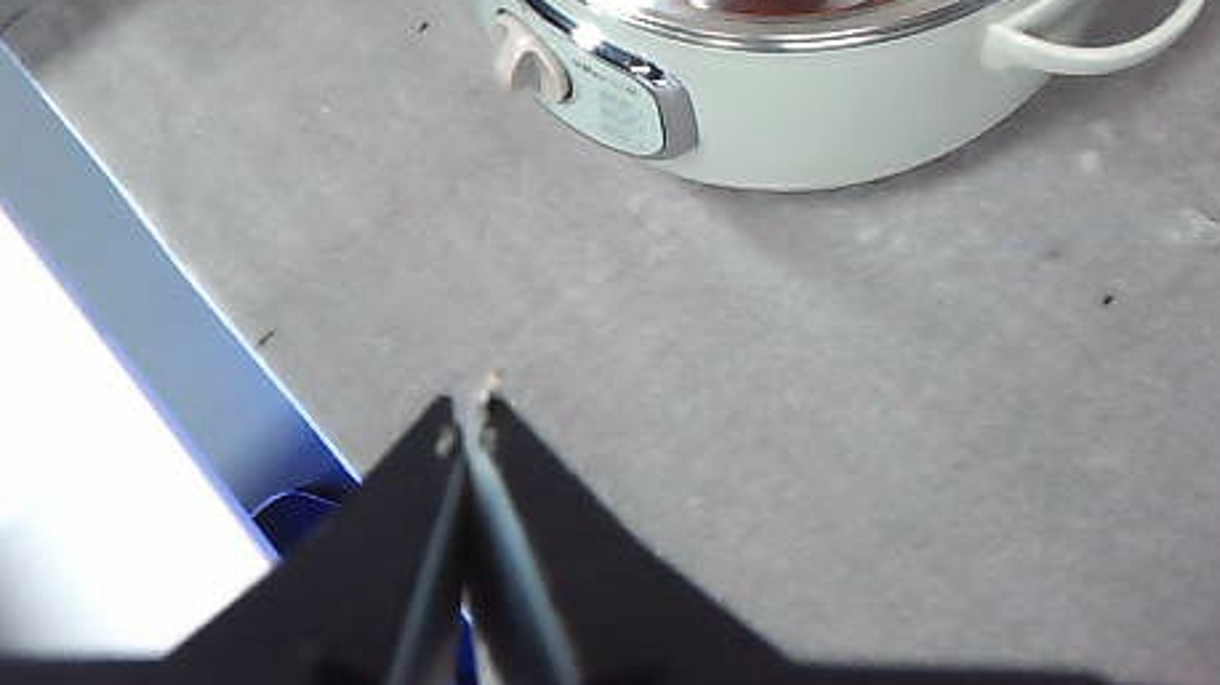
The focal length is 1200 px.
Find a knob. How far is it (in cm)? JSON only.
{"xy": [528, 65], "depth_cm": 43.2}
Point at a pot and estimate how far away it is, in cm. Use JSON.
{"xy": [835, 57], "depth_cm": 36.8}
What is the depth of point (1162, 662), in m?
0.40
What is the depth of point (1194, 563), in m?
0.41
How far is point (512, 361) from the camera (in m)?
0.49
